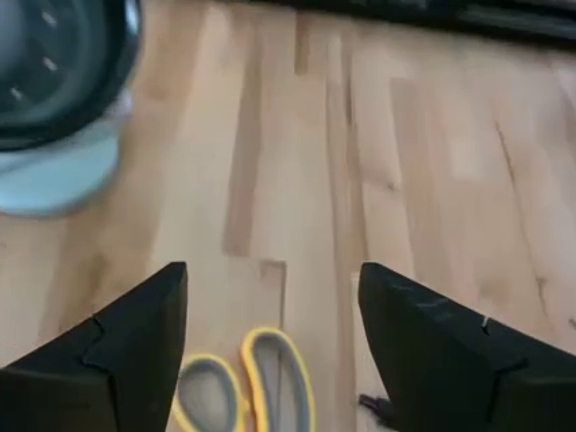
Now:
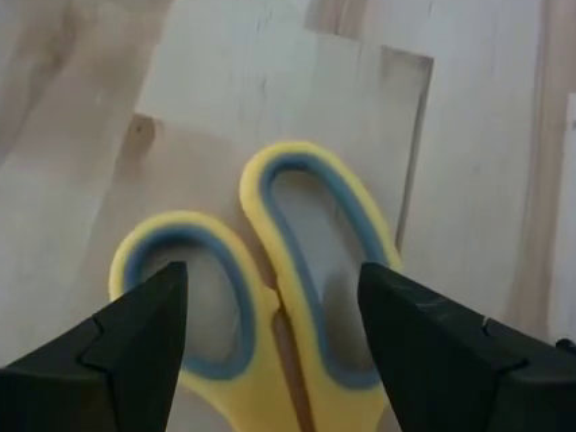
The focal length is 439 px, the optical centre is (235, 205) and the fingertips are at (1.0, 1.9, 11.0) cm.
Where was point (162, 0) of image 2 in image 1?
[148, 245]
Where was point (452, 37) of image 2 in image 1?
[294, 247]
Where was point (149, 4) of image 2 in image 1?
[141, 248]
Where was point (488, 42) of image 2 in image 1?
[310, 252]
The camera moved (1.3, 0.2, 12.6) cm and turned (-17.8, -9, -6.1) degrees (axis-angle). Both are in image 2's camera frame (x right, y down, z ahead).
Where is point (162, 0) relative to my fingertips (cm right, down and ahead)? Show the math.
Match in image 1: (148, 245)
Lens distortion: small
Without the rotation = (148, 245) rotated by (17.8, 9, 6.1) degrees = (221, 102)
Shift in y = 102 - 0 = 102 px
Pixels from centre = 102 - 205 = -103 px
Depth = (focal length * move down - pixels from centre * move ahead) / shift = (439 * 0.2 - (-103) * 12.6) / 102 = (87.8 - (-1297.8)) / 102 = 1385.6 / 102 = 13.6 cm
Right of the camera = (x - centre x) * depth / focal length = (162 - 235) * 13.6 / 439 = -2.3 cm
Down from the camera = (y - centre y) * depth / focal length = (0 - 205) * 13.6 / 439 = -6.4 cm
From the fingertips = (right, down, depth) - fingertips = (-2.3, -6.4, 13.6) - (1.0, 1.9, 11.0) = (-3.3, -8.3, 2.6) cm
Between the fingers? no
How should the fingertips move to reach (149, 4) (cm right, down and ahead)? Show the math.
Match in image 1: (141, 248)
Lens distortion: small
Without the rotation = (141, 248) rotated by (17.8, 9, 6.1) degrees = (214, 104)
Shift in y = 104 - 4 = 100 px
Pixels from centre = 104 - 205 = -101 px
Depth = (focal length * move down - pixels from centre * move ahead) / shift = (439 * 0.2 - (-101) * 12.6) / 100 = (87.8 - (-1272.6)) / 100 = 1360.4 / 100 = 13.6 cm
Right of the camera = (x - centre x) * depth / focal length = (149 - 235) * 13.6 / 439 = -2.7 cm
Down from the camera = (y - centre y) * depth / focal length = (4 - 205) * 13.6 / 439 = -6.2 cm
From the fingertips = (right, down, depth) - fingertips = (-2.7, -6.2, 13.6) - (1.0, 1.9, 11.0) = (-3.7, -8.1, 2.6) cm
Between the fingers? no
